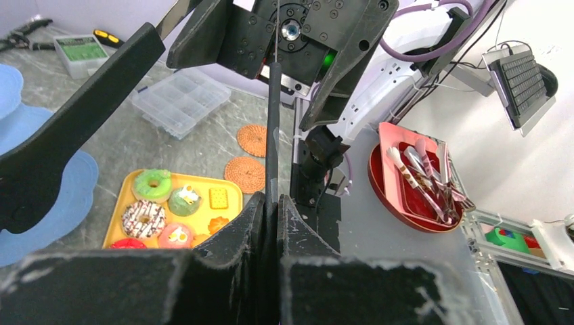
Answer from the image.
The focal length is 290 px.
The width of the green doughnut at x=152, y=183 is 64 mm.
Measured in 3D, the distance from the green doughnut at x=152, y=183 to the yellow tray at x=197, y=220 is 107 mm.
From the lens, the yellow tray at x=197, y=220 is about 546 mm away.
